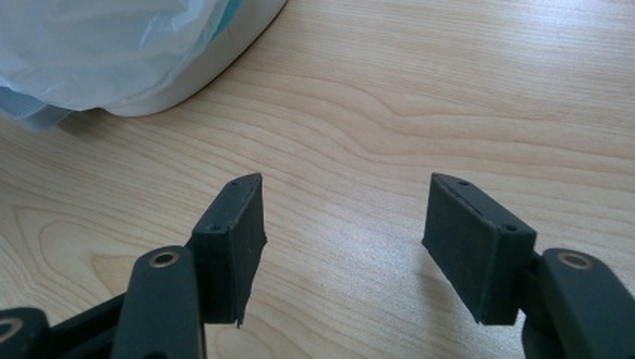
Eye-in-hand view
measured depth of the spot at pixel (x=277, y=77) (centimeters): 19
